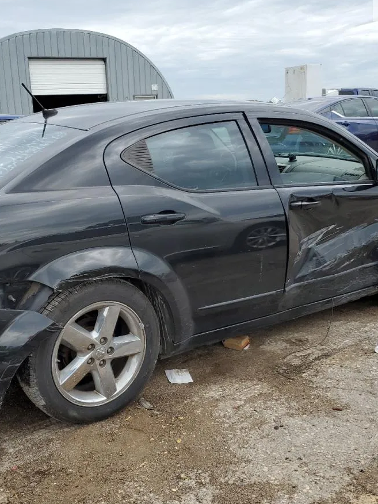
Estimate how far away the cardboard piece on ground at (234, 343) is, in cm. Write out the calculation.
Edges: (223, 346), (250, 341)
Real size ≈ 17.5 cm
Size in pixels = √((250 − 223)² + (346 − 341)²) = 27 px
Focal length ≈ 590 px
Depth = focal length × real size ÷ size in pixels = 590 × 17.5 ÷ 27 = 382.4 cm
